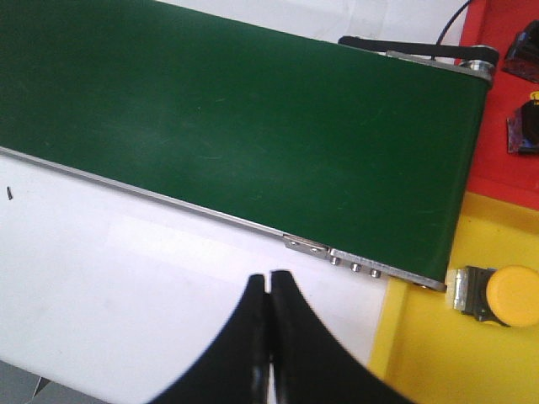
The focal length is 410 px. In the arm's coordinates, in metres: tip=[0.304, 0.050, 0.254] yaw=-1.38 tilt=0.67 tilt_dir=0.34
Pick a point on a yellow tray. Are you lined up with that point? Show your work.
Yellow tray: at (440, 357)
Going straight down, the gripper lands at: (303, 313)
Gap right in the picture ≈ 0.100 m
Gap up in the picture ≈ -0.034 m
Picture right, in the arm's axes = (cos(yaw), sin(yaw)) = (cos(-1.38), sin(-1.38)) = (0.190, -0.982)
Picture up, in the arm's axes = (-sin(yaw), cos(yaw)) = (0.982, 0.190)
Move = gap right × picture right + gap up × picture up = 0.100 × (0.190, -0.982) + (-0.034) × (0.982, 0.190) = (-0.014, -0.105) m
Target = tip + move = (0.304, 0.050) + (-0.014, -0.105) = (0.290, -0.055) m
Length of the move = √((-0.014)² + (-0.105)²) = 0.106 m
Lined up (within 0.02 m)? 0.106 ≥ 0.02, so no
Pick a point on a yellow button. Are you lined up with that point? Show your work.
Yellow button: at (514, 285)
Going straight down, the gripper lands at: (303, 313)
Gap right in the picture ≈ 0.130 m
Gap up in the picture ≈ 0.014 m
Picture right, in the arm's axes = (cos(yaw), sin(yaw)) = (cos(-1.38), sin(-1.38)) = (0.190, -0.982)
Picture up, in the arm's axes = (-sin(yaw), cos(yaw)) = (0.982, 0.190)
Move = gap right × picture right + gap up × picture up = 0.130 × (0.190, -0.982) + 0.014 × (0.982, 0.190) = (0.038, -0.125) m
Target = tip + move = (0.304, 0.050) + (0.038, -0.125) = (0.342, -0.075) m
Length of the move = √(0.038² + (-0.125)²) = 0.131 m
Lined up (within 0.02 m)? 0.131 ≥ 0.02, so no
